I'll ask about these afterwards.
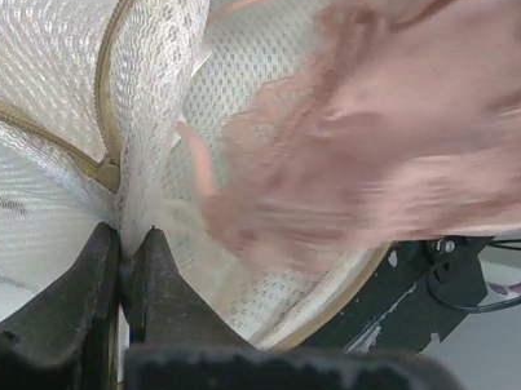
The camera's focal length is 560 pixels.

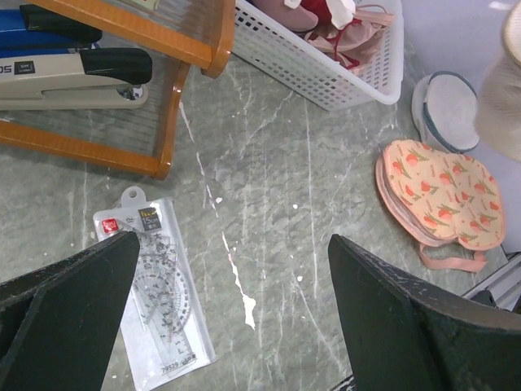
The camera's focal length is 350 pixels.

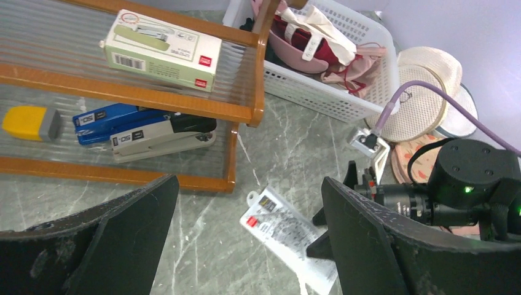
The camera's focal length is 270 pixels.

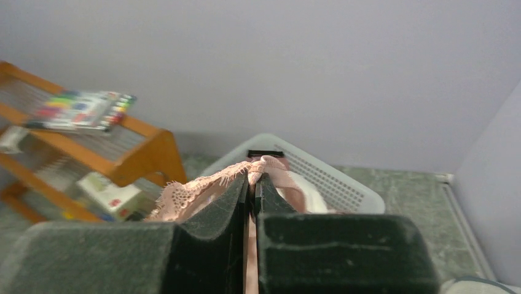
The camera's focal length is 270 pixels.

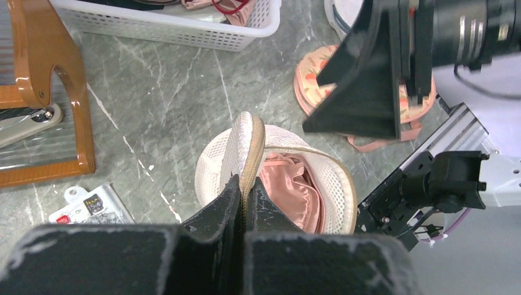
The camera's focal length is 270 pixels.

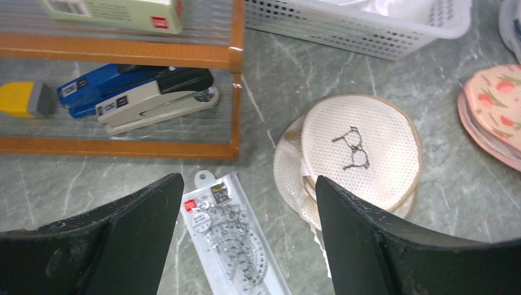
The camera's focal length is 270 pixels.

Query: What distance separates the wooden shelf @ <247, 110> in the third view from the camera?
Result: 30.6 cm
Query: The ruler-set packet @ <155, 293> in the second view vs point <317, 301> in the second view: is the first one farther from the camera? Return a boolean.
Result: False
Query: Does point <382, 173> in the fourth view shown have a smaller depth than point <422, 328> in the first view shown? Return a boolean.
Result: False
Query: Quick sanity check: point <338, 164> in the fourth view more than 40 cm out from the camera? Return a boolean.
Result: True
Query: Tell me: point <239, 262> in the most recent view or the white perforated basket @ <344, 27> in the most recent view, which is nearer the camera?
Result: Point <239, 262> in the most recent view
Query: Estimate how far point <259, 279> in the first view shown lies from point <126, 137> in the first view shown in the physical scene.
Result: 7.6 cm
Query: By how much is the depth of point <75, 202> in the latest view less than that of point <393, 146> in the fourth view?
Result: 37.1 cm
